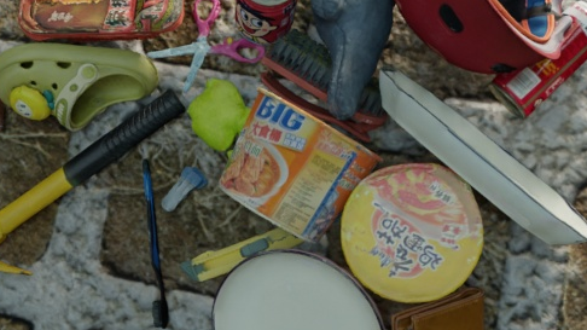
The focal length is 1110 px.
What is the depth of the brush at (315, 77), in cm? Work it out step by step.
Opposite edges: (265, 48), (385, 117)
True size across the view ≈ 14.9 cm
Apparent size = √((385 - 265)² + (117 - 48)²) = 138 px
Depth = focal length · true size / apparent size = 1110 · 14.9 / 138 = 119.8 cm
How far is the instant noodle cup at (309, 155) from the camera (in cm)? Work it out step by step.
Opposite edges: (257, 91), (377, 165)
True size across the view ≈ 14.5 cm
Apparent size = √((377 - 257)² + (165 - 91)²) = 141 px
Depth = focal length · true size / apparent size = 1110 · 14.5 / 141 = 114.1 cm
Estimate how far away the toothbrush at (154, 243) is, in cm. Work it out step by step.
Opposite edges: (149, 160), (161, 328)
True size across the view ≈ 18.6 cm
Apparent size = √((161 - 149)² + (328 - 160)²) = 168 px
Depth = focal length · true size / apparent size = 1110 · 18.6 / 168 = 122.9 cm
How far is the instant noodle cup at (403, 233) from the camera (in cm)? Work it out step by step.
Opposite edges: (340, 233), (483, 233)
True size across the view ≈ 14.6 cm
Apparent size = 483 - 340 = 143 px
Depth = focal length · true size / apparent size = 1110 · 14.6 / 143 = 113.3 cm
